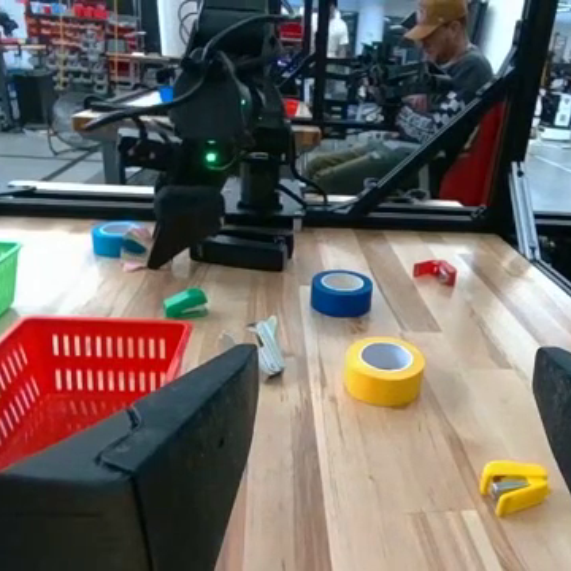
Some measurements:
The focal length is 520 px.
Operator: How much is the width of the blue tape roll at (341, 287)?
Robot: About 6.1 cm, judging by the image.
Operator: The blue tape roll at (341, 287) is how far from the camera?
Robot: Estimated at 52.2 cm.
